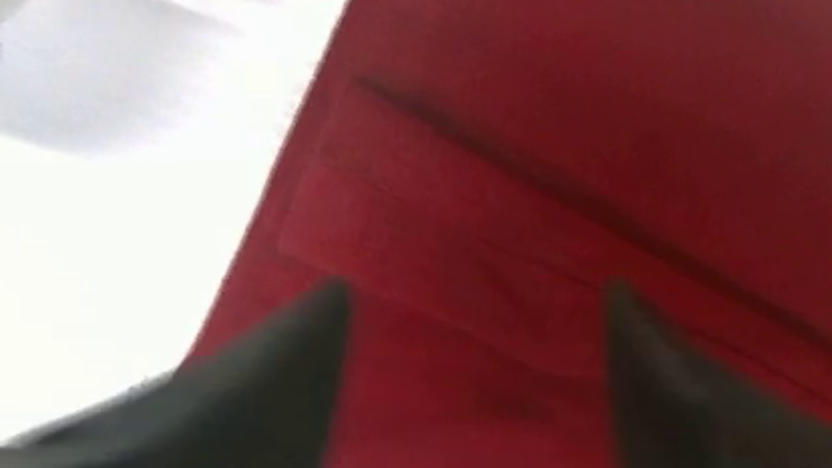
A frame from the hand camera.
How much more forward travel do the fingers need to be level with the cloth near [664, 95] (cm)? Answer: 5.9 cm.
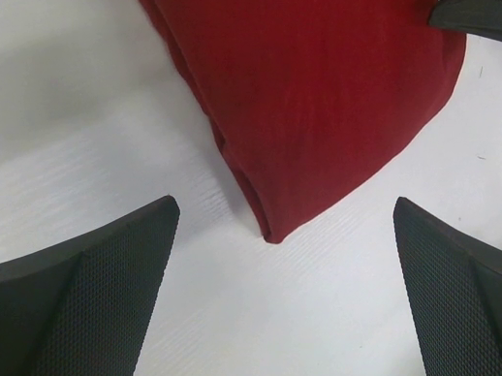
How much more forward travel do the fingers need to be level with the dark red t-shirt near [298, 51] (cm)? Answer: 9.4 cm.
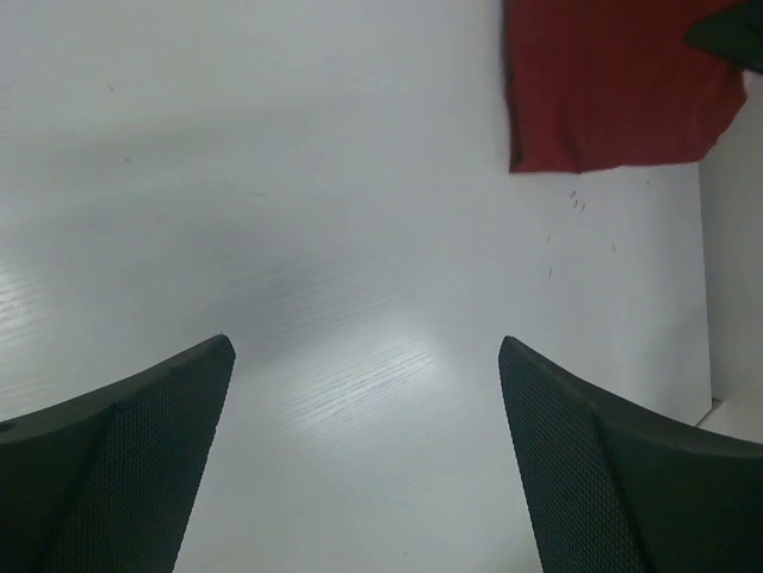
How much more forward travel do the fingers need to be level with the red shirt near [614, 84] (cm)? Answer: 29.5 cm.
